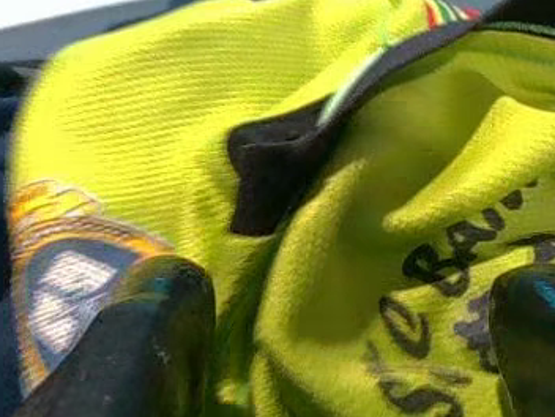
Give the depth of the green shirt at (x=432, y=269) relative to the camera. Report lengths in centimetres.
About 12.8 centimetres from the camera.
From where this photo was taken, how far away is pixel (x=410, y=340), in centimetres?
About 11.1 centimetres.
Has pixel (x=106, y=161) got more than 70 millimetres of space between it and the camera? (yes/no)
yes
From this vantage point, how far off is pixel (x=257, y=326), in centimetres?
Its depth is about 10.6 centimetres.
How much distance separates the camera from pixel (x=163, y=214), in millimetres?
Somewhere near 121 millimetres.
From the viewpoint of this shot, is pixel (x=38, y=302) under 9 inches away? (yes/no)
yes
